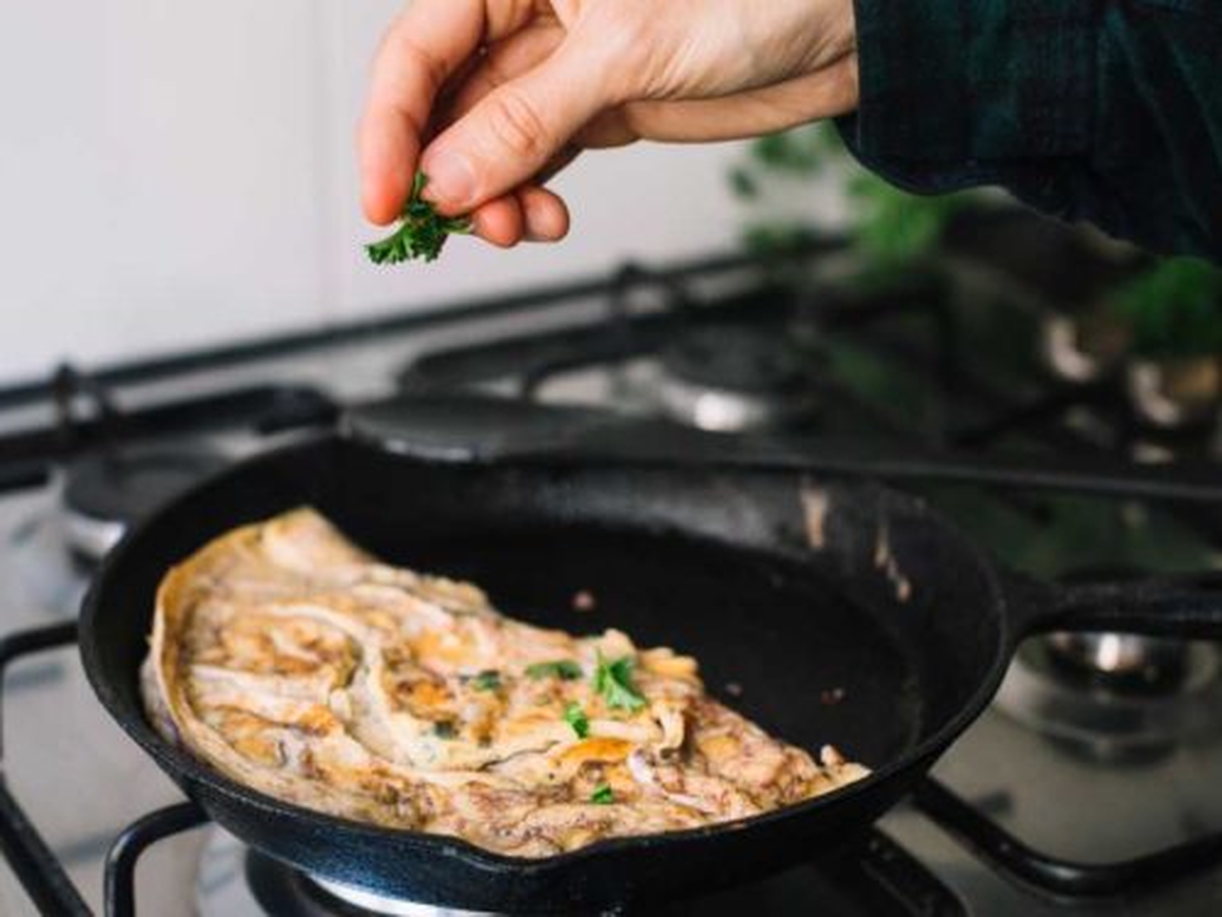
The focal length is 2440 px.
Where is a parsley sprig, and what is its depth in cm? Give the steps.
Pixel: (416, 231)
Endpoints: (375, 262), (438, 213)
Size in pixels = sqrt((438 - 375)^2 + (262 - 213)^2) = 80 px
Actual size ≈ 2.3 cm
Distance from the camera = focal length * actual size / size in pixels = 2440 * 2.3 / 80 = 70.2 cm
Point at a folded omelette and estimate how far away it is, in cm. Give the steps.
Pixel: (446, 705)
Endpoints: (152, 632), (856, 778)
Size in pixels = sqrt((856 - 152)^2 + (778 - 632)^2) = 719 px
Actual size ≈ 20.6 cm
Distance from the camera = focal length * actual size / size in pixels = 2440 * 20.6 / 719 = 69.9 cm
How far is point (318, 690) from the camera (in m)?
0.70
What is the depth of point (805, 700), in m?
0.74
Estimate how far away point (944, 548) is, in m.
0.77
